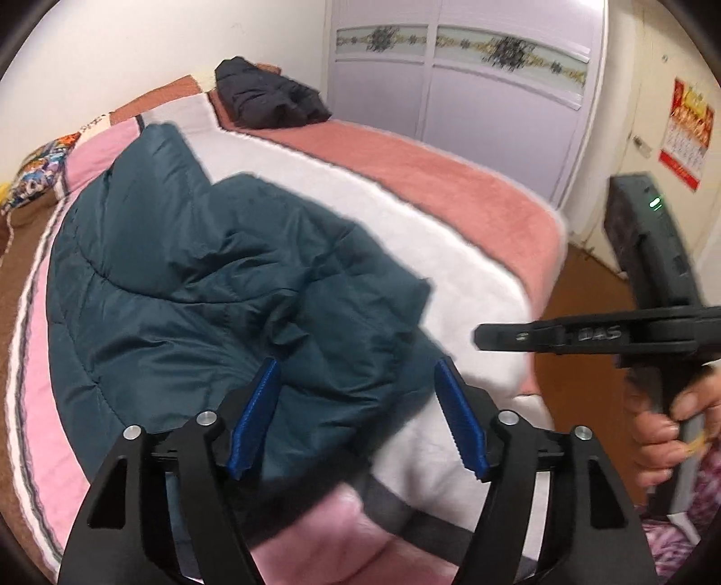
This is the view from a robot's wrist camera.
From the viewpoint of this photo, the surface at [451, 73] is 100.6 cm away.
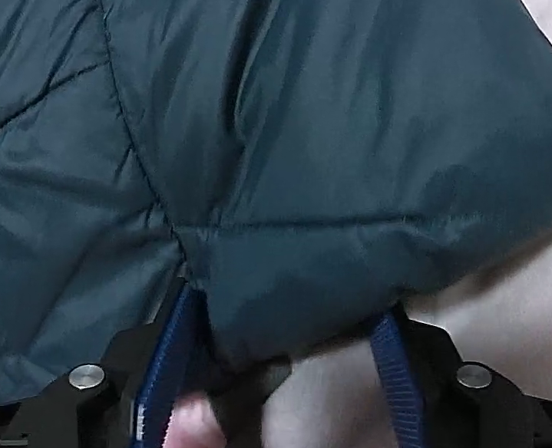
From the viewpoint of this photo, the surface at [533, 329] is 11.1 cm away.
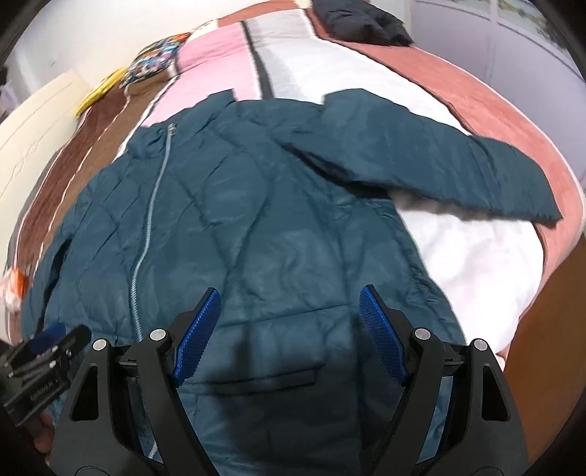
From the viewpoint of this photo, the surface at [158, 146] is 30.1 cm away.
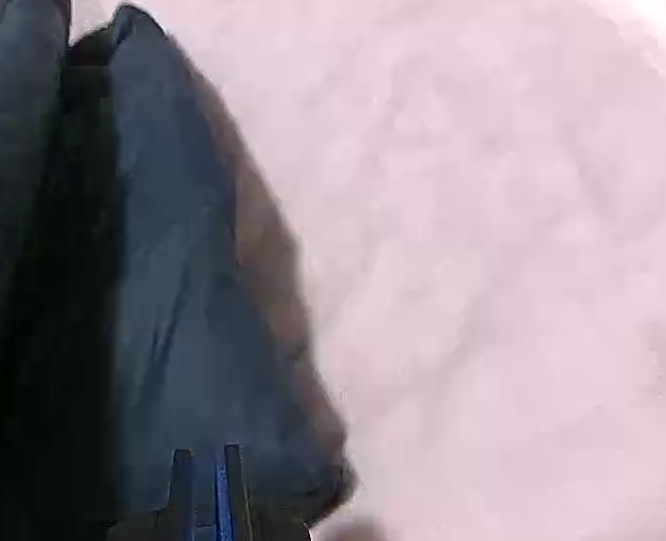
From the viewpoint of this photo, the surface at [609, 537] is 14.5 cm away.
